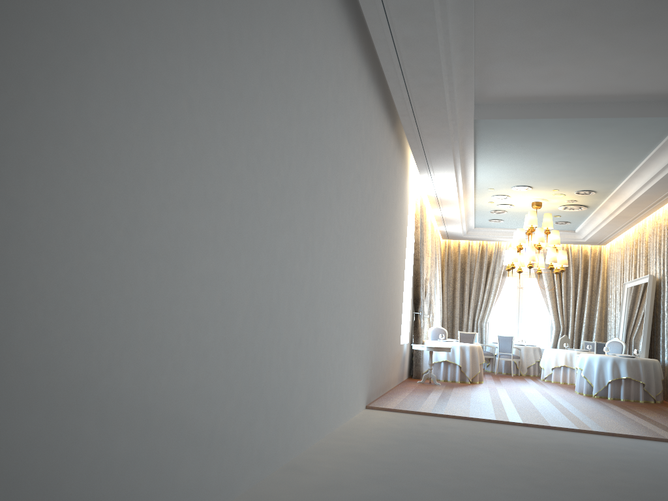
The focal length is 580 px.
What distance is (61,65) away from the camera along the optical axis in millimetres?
1954

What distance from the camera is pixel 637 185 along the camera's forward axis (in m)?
11.4

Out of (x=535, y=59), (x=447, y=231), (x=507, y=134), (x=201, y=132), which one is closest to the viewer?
(x=201, y=132)

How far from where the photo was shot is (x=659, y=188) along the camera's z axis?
10978mm

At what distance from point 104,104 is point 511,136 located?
327 inches

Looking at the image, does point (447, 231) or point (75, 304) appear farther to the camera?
point (447, 231)

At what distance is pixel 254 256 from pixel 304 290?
119 cm

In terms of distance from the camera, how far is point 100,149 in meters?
2.17

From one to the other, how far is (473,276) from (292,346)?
48.8 feet

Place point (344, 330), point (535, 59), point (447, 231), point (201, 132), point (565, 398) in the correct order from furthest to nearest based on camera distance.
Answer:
point (447, 231)
point (565, 398)
point (535, 59)
point (344, 330)
point (201, 132)

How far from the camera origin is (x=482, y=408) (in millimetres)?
8546

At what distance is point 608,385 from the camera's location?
37.5ft

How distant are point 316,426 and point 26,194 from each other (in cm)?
408

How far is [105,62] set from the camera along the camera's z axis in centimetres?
218

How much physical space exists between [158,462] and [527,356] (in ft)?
50.3

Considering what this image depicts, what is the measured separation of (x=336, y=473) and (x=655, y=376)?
960 centimetres

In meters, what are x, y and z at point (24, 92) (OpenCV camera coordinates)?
(-0.96, -0.49, 1.80)

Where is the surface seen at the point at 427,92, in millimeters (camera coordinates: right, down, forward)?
(1185, -2003, 7323)

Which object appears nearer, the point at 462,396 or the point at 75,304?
the point at 75,304

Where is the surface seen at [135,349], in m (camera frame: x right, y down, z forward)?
(-0.84, 0.42, 2.45)

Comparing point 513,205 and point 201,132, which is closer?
point 201,132

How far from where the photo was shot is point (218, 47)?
3.09 meters

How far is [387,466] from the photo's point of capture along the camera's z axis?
184 inches
